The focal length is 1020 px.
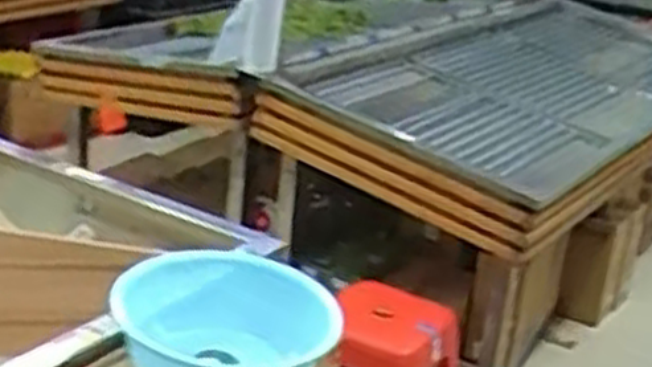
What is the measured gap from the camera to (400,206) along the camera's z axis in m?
2.811

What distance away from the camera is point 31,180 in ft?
6.858

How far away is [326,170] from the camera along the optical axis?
9.414 ft

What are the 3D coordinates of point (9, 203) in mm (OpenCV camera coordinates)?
(-658, 41, 2114)

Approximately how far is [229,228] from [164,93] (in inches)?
45.97

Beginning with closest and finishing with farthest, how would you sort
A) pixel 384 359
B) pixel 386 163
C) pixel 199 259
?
pixel 199 259, pixel 384 359, pixel 386 163

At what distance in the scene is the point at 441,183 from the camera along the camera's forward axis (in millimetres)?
2533

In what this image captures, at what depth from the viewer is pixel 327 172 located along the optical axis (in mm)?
2864

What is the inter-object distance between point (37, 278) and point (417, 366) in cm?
92.2

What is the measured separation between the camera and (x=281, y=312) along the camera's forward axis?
1.568 metres

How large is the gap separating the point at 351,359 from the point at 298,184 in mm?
675

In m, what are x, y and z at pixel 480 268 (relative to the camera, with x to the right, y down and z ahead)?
(0.442, 0.242, 2.926)

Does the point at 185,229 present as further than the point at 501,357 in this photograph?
No

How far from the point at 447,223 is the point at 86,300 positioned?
1.275 m

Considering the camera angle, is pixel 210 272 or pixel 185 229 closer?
pixel 210 272

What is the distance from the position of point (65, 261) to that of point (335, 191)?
4.359 feet

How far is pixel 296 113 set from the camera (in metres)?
2.557

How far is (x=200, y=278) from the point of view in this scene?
1.600 metres

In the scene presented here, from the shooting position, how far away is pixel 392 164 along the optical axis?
8.480ft

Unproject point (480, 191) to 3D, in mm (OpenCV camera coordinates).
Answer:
(375, 19, 2482)

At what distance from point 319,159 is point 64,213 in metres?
0.953

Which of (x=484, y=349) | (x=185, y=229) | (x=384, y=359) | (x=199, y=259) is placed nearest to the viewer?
(x=199, y=259)

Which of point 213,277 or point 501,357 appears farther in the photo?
point 501,357
